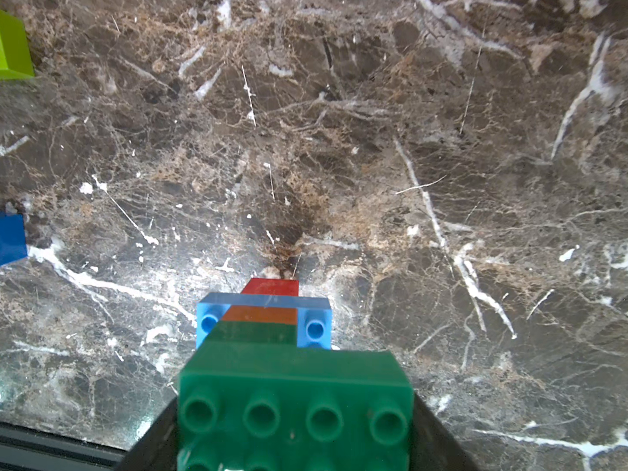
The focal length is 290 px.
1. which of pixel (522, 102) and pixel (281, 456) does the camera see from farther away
Pixel (522, 102).
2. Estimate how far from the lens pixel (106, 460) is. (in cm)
25.4 cm.
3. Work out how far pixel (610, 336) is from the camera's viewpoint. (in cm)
24.2 cm.
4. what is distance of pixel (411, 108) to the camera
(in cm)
20.0 cm.
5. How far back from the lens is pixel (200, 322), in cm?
13.3 cm.
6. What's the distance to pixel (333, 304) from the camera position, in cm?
22.8 cm.
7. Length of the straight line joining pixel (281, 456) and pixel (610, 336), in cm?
29.1 cm.
